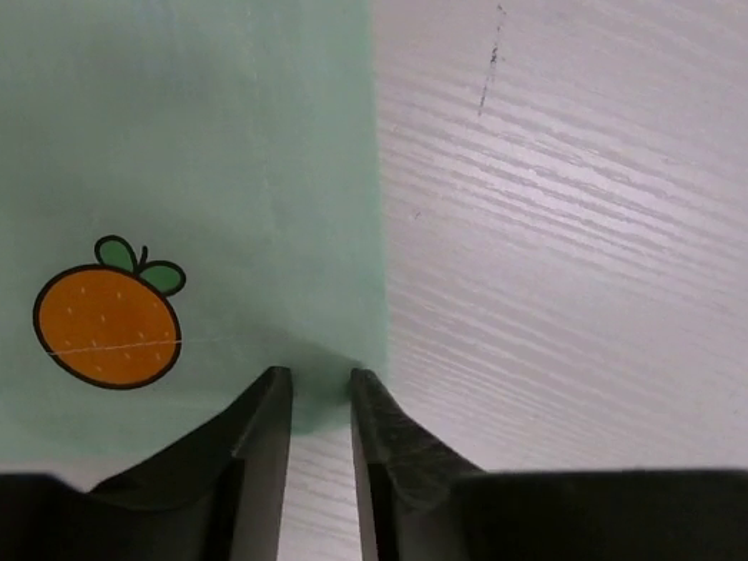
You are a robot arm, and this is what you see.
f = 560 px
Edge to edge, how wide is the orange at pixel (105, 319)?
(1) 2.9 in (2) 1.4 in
2
